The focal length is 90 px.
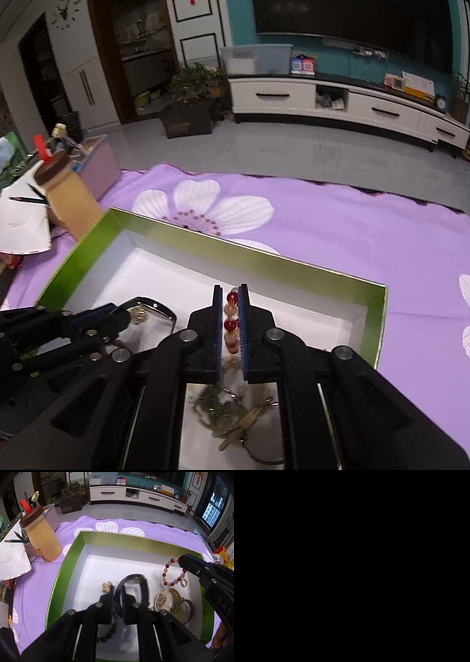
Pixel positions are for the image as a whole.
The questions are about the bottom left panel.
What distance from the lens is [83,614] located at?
71 mm

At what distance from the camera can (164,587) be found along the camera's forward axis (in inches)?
6.91

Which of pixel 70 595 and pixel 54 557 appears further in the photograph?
pixel 54 557

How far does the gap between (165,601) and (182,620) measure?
0.093 meters

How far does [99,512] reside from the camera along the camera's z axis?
46.52 inches

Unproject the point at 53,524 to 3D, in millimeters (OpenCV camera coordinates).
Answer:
(-226, -143, 240)

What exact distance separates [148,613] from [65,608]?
125 millimetres

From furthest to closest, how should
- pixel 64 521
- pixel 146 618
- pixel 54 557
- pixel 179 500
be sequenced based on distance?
pixel 179 500, pixel 64 521, pixel 54 557, pixel 146 618

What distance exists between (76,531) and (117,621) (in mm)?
276

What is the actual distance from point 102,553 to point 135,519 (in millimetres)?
1156

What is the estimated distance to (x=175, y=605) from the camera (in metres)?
0.146

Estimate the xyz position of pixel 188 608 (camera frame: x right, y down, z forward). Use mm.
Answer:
(171, 105, 146)

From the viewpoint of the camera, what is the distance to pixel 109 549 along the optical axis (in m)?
0.184

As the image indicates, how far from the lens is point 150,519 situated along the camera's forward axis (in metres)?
1.178

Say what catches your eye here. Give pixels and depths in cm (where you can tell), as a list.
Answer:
- tan bottle (44, 540): 14.6 cm
- gold flower brooch (107, 586): 16.2 cm
- red-and-pink bead bracelet (168, 573)
- black watch (136, 580): 13.6 cm
- cream watch (165, 600): 12.4 cm
- purple cloth (44, 577): 16.8 cm

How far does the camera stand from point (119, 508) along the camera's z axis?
4.202ft

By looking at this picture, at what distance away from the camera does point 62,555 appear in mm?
206

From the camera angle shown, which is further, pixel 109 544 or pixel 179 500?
pixel 179 500
